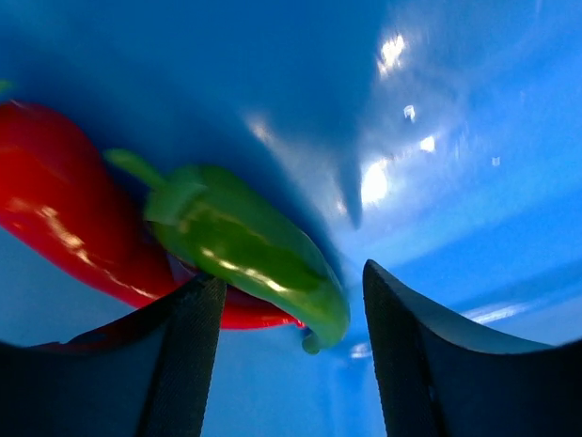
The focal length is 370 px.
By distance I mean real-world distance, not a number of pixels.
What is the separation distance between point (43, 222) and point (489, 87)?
13.5 centimetres

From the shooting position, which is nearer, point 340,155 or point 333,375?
point 340,155

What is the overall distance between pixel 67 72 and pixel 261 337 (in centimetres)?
16.0

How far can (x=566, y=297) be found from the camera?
0.652ft

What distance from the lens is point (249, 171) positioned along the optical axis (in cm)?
13.0

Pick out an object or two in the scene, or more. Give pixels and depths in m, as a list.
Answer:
- green pepper (248, 243): 0.127 m
- red chili (59, 203): 0.102 m

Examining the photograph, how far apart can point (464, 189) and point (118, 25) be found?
125 mm

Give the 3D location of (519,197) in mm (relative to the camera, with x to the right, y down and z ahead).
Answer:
(90, -8, 143)

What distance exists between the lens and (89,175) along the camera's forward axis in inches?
4.28

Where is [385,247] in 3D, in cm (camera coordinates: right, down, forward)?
(4.2, 1.3, 16.4)

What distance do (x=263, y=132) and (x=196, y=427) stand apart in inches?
3.58

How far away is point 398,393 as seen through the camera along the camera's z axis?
0.096 metres

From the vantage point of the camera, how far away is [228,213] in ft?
0.403

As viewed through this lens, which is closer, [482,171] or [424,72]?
[424,72]

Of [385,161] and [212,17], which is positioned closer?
[212,17]

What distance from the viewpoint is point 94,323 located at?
0.141m

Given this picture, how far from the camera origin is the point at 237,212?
124mm

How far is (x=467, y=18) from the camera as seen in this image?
95mm
